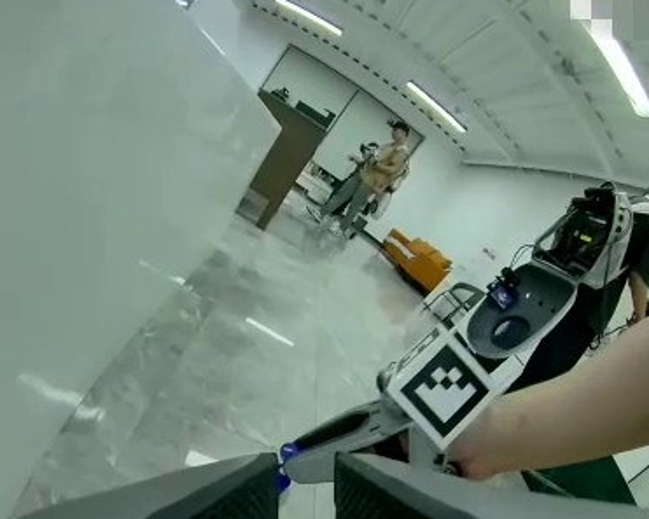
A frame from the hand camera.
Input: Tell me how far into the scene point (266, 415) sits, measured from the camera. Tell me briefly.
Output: Point (266, 415) appears at a camera distance of 53.7 centimetres.
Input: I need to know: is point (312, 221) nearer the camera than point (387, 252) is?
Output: Yes.
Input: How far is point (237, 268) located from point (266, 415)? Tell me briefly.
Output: Taking depth into account, point (237, 268) and point (266, 415) are 67.2 centimetres apart.
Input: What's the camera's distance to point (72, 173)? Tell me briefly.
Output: The range from the camera to point (72, 173) is 16.2 centimetres.
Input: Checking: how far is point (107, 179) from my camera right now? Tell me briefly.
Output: In this image, the depth of point (107, 179) is roughly 21.2 centimetres.
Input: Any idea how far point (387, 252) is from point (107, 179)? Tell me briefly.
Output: Measured point to point, point (387, 252) and point (107, 179) are 494.3 centimetres apart.
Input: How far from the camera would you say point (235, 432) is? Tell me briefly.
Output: The distance from the camera to point (235, 432) is 44.8 centimetres.
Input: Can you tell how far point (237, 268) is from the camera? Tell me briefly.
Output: The range from the camera to point (237, 268) is 107.4 centimetres.
